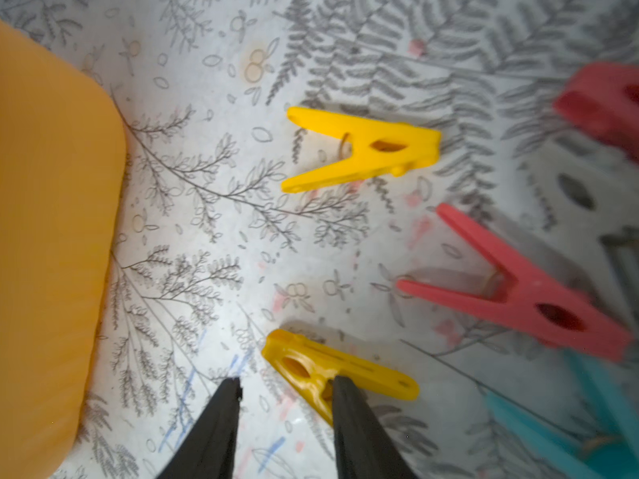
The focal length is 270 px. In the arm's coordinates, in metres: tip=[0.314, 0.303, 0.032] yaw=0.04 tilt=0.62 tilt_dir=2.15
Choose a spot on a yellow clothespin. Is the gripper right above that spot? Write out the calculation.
Yellow clothespin: at (320, 368)
Spot straight below the gripper: (295, 380)
Error right in the picture ≈ 0.010 m
Error up in the picture ≈ 0.007 m
Picture right, in the arm's axes = (cos(yaw), sin(yaw)) = (cos(0.04), sin(0.04)) = (0.999, 0.040)
Picture up, in the arm's axes = (-sin(yaw), cos(yaw)) = (-0.040, 0.999)
Move = error right × picture right + error up × picture up = 0.010 × (0.999, 0.040) + 0.007 × (-0.040, 0.999) = (0.010, 0.007) m
Goal = tip + move = (0.314, 0.303) + (0.010, 0.007) = (0.324, 0.310) m
Distance to move = √(0.010² + 0.007²) = 0.012 m
Lined up (within 0.02 m)? 0.012 < 0.02, so yes
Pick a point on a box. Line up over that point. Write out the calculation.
Box: at (9, 249)
Spot straight below the gripper: (295, 380)
Error right in the picture ≈ -0.095 m
Error up in the picture ≈ 0.047 m
Picture right, in the arm's axes = (cos(yaw), sin(yaw)) = (cos(0.04), sin(0.04)) = (0.999, 0.040)
Picture up, in the arm's axes = (-sin(yaw), cos(yaw)) = (-0.040, 0.999)
Move = error right × picture right + error up × picture up = -0.095 × (0.999, 0.040) + 0.047 × (-0.040, 0.999) = (-0.097, 0.043) m
Goal = tip + move = (0.314, 0.303) + (-0.097, 0.043) = (0.217, 0.346) m
Distance to move = √((-0.097)² + 0.043²) = 0.106 m
Lined up already (within 0.02 m)? 0.106 ≥ 0.02, so no
